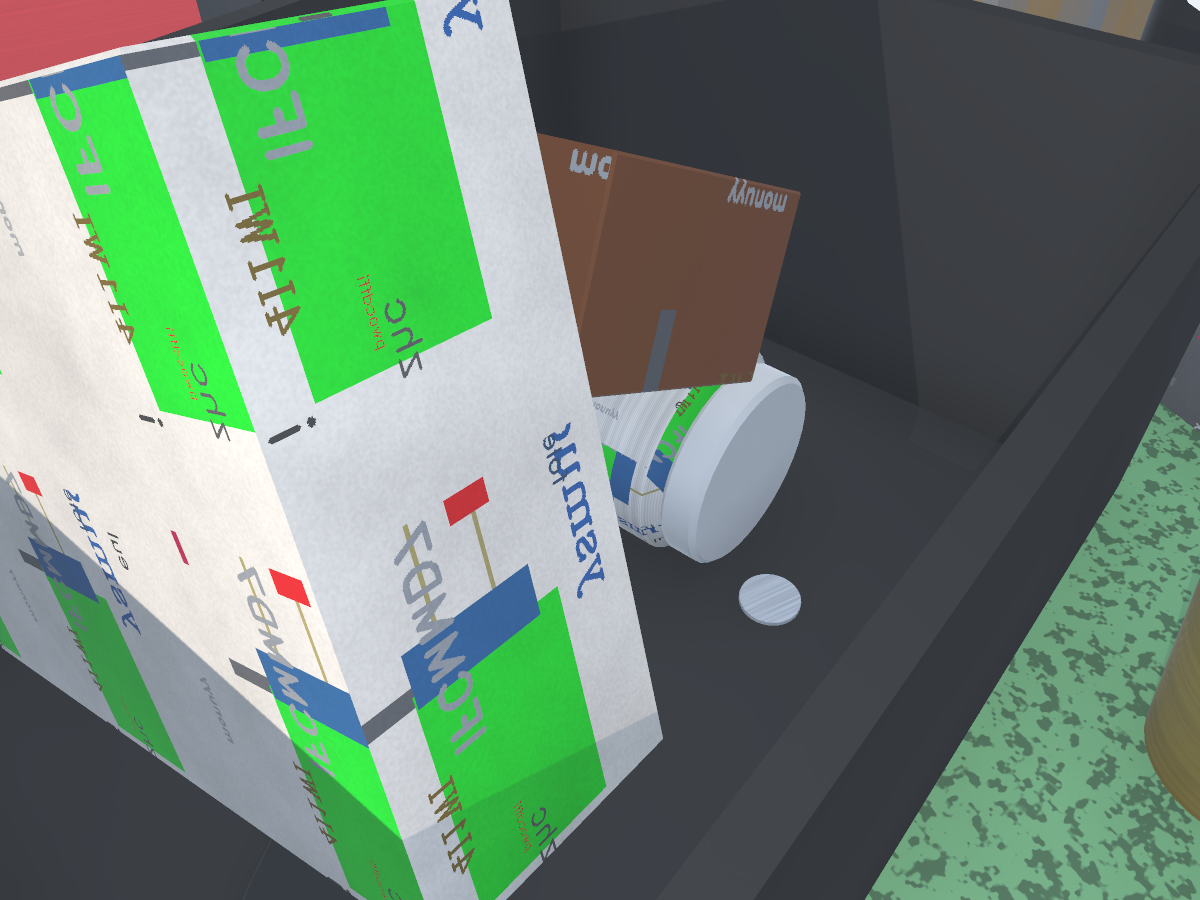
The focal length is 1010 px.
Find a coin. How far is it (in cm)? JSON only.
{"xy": [769, 599], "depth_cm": 36.8}
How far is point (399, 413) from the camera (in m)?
0.15
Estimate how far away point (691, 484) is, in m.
0.33
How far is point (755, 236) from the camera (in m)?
0.28
